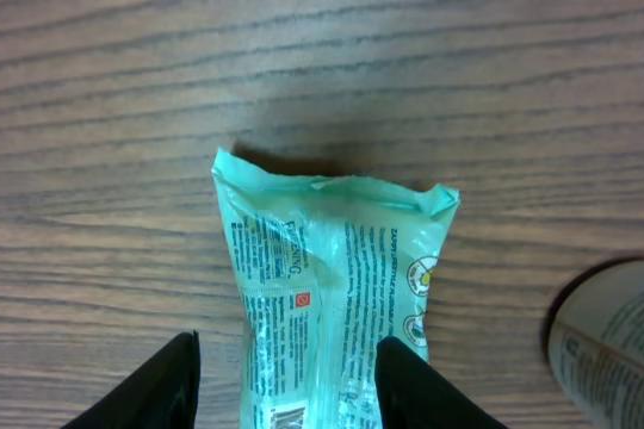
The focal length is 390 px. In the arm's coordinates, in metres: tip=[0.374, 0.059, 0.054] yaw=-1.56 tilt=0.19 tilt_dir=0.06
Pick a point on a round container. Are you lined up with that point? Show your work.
Round container: at (617, 334)
Where the gripper would land: (293, 265)
Offset right in the image ≈ 0.105 m
Offset up in the image ≈ -0.010 m
Image right, in the arm's axes = (cos(yaw), sin(yaw)) = (cos(-1.56), sin(-1.56)) = (0.011, -1.000)
Image up, in the arm's axes = (-sin(yaw), cos(yaw)) = (1.000, 0.011)
Move = offset right × image right + offset up × image up = 0.105 × (0.011, -1.000) + (-0.010) × (1.000, 0.011) = (-0.009, -0.105) m
New position = tip + move = (0.374, 0.059) + (-0.009, -0.105) = (0.365, -0.046) m
Length of the move = √((-0.009)² + (-0.105)²) = 0.105 m
Lined up (within 0.02 m)? 0.105 ≥ 0.02, so no
